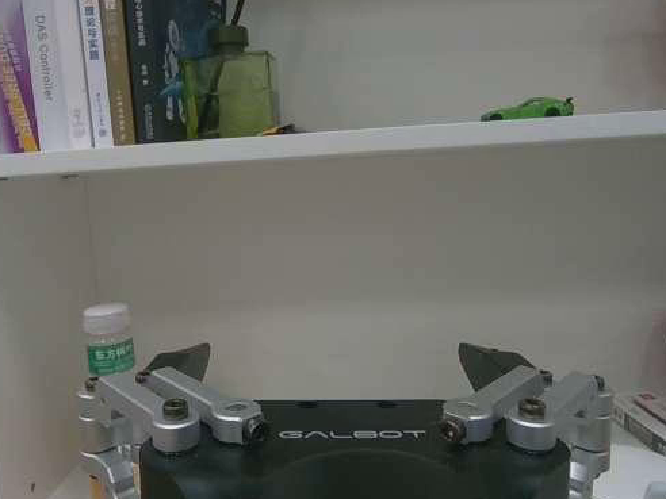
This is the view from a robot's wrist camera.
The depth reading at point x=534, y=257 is 0.675 meters.
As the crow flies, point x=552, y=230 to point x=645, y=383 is 0.234 meters.
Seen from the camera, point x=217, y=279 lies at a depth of 0.676 meters.
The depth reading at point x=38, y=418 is 0.525 meters.
